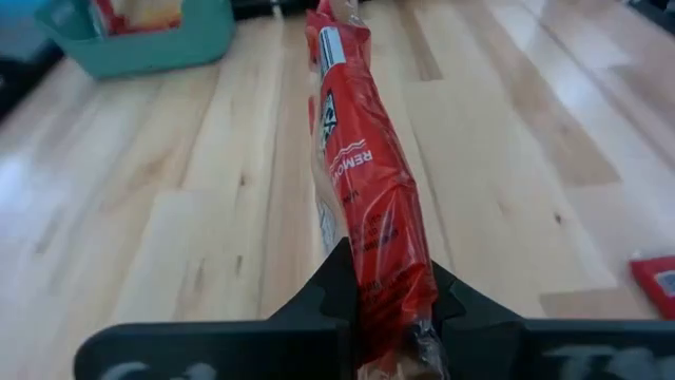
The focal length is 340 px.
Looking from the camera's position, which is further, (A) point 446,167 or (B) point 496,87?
(B) point 496,87

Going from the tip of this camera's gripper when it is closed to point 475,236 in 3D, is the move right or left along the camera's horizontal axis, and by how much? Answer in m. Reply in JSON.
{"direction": "right", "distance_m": 0.080}

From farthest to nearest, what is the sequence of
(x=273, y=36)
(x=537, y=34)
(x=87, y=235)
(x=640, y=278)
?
(x=273, y=36)
(x=537, y=34)
(x=87, y=235)
(x=640, y=278)

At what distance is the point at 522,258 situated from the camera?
0.215 metres

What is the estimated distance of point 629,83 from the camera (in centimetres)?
32.0

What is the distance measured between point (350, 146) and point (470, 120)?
0.250m

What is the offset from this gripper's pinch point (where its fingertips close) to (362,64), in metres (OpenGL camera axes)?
(-0.003, 0.061, -0.001)

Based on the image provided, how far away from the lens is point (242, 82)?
384mm

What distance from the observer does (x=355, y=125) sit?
0.305ft

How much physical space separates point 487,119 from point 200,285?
0.270m

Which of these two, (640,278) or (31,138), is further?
(31,138)

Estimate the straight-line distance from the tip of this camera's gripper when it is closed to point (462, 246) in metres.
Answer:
0.136

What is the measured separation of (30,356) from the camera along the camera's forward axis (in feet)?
0.674

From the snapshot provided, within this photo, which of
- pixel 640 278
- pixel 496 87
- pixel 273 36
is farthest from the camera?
pixel 273 36

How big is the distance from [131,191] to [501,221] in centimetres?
29.5

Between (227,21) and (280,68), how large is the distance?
0.307 ft

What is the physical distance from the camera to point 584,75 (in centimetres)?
33.6

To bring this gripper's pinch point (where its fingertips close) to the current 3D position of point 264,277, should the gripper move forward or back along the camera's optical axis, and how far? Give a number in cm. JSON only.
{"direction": "forward", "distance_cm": 11.5}

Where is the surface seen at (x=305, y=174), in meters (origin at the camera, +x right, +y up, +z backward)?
(-0.029, 0.016, -0.282)

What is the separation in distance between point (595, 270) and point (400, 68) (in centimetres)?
26.5

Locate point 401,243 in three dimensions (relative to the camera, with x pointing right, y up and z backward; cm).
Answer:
(1.3, -1.1, -7.5)

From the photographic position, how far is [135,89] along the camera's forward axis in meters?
0.401

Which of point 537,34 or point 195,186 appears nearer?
point 195,186

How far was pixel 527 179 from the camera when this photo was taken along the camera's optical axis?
256mm

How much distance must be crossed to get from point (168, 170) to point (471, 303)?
301 millimetres

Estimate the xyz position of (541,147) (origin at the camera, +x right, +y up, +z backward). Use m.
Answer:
(0.164, 0.038, -0.277)

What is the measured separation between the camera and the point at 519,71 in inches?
13.78
